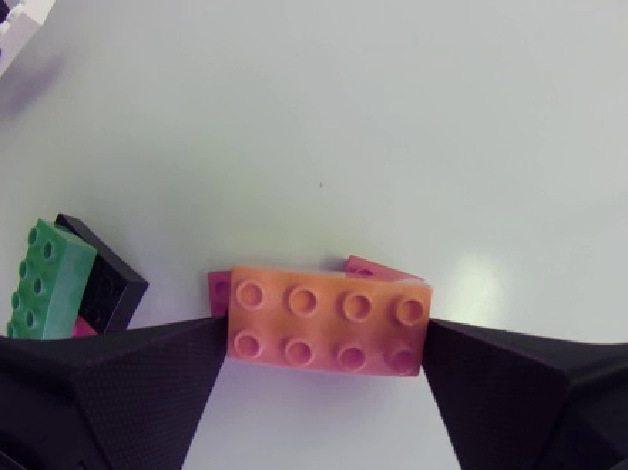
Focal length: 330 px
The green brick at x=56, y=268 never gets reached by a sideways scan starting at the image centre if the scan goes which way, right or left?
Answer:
Right
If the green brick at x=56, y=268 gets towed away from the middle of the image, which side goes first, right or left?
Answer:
Left
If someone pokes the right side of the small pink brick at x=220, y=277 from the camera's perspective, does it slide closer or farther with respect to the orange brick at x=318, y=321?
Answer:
Farther
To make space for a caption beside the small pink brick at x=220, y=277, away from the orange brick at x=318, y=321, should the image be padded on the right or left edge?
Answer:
Left
